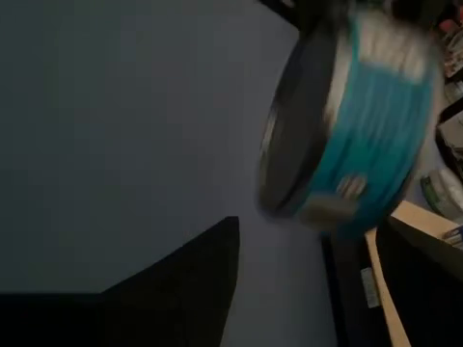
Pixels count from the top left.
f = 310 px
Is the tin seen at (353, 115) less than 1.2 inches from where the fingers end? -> no
